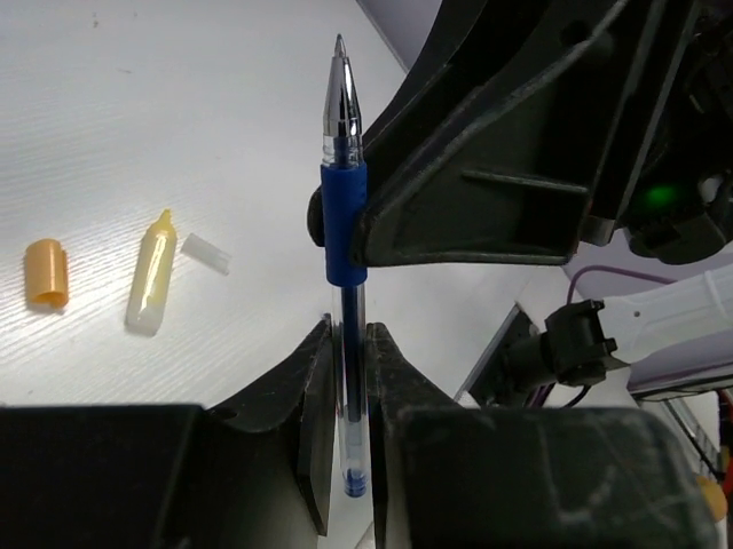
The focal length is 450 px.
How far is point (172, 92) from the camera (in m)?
0.427
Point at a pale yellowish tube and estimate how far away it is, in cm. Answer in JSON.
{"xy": [154, 273], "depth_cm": 33.9}
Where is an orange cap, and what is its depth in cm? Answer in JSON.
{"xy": [46, 273], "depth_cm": 28.5}
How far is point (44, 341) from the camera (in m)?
0.285
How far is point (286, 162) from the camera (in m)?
0.485
